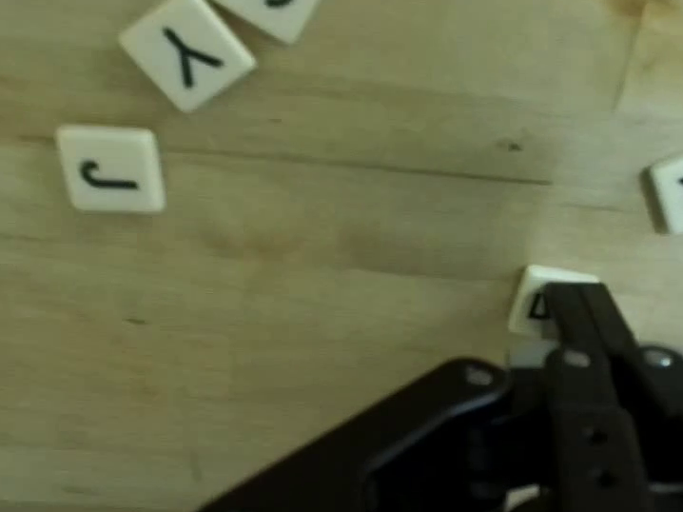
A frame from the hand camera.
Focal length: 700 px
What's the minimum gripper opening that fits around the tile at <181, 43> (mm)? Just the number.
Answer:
19
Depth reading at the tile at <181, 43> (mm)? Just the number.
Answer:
135
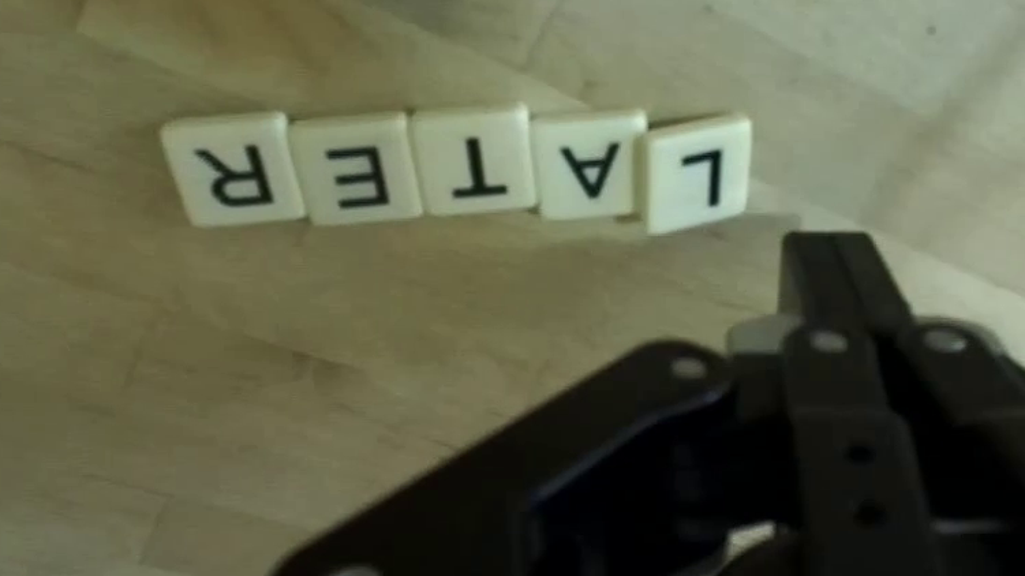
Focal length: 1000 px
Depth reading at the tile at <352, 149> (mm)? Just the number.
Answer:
159
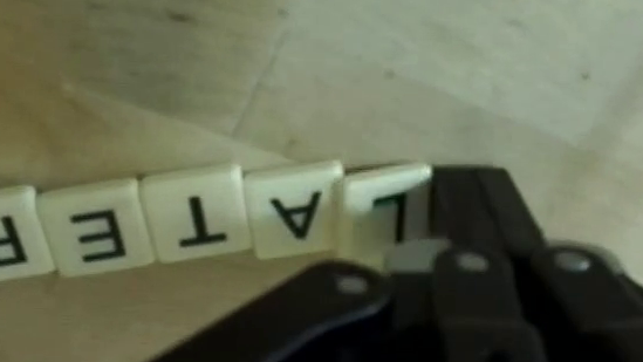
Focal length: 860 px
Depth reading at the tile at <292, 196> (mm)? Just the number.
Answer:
164
